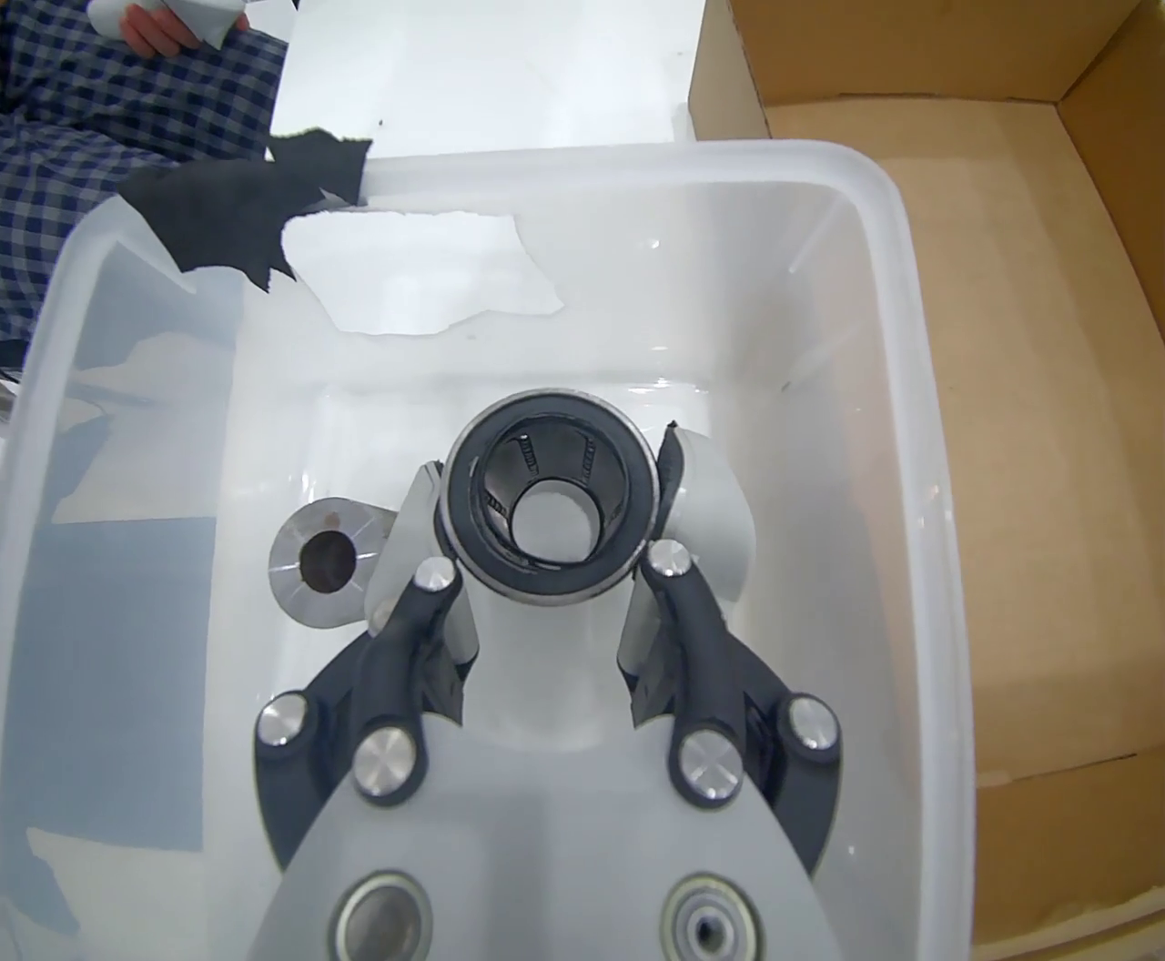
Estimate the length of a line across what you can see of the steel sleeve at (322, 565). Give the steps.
True size ≈ 3.7 cm
Opposite edges: (305, 624), (343, 498)
Apparent size = sqrt((343 - 305)^2 + (624 - 498)^2) = 132 px
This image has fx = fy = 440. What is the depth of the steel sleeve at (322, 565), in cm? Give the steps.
Distance from the camera = focal length * true size / apparent size = 440 * 3.7 / 132 = 12.3 cm
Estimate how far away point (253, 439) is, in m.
0.188
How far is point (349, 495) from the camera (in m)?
0.180
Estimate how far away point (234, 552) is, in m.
0.177
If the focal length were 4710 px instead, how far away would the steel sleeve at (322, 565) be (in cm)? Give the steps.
Distance from the camera = focal length * true size / apparent size = 4710 * 3.7 / 132 = 132.0 cm
